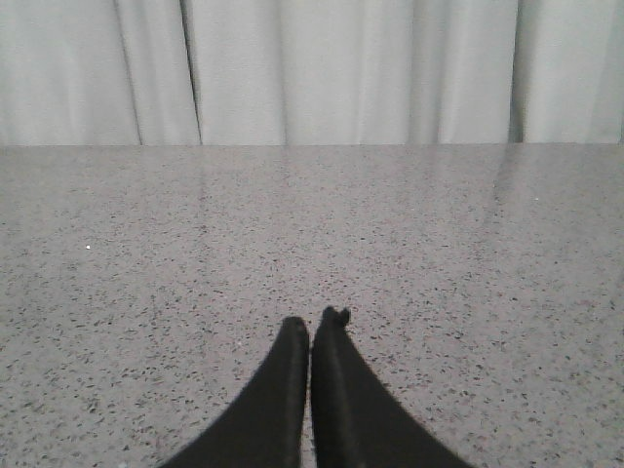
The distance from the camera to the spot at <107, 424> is 0.204 metres.
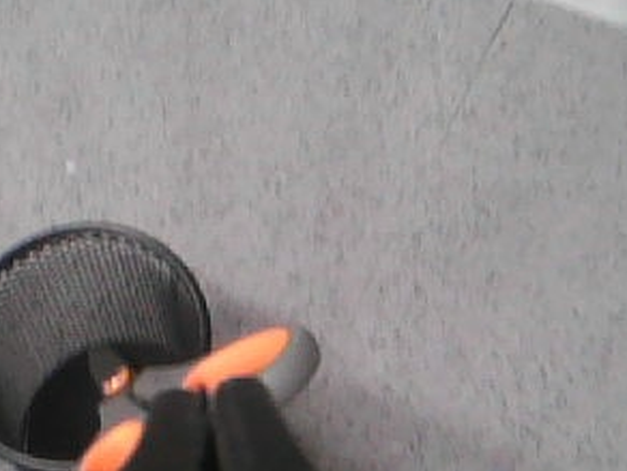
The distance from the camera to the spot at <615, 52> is 0.535 metres.
